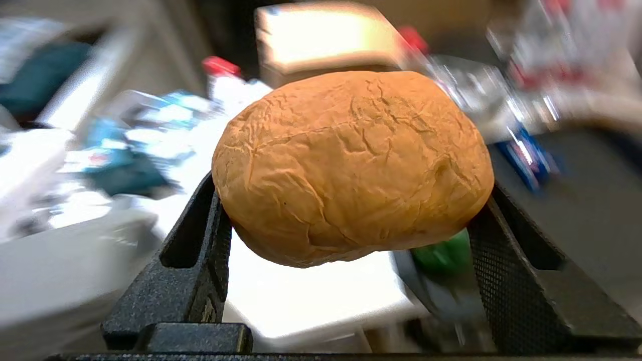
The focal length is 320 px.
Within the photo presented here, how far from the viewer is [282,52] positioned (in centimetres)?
59.2

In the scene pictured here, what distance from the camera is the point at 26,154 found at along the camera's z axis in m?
0.580

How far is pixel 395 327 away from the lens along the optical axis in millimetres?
436

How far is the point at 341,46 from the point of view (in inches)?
24.16

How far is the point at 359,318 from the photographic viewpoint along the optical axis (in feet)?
1.424

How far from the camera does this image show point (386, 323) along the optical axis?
435 mm

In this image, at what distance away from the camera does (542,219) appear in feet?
1.542

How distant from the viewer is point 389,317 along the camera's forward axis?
1.425ft
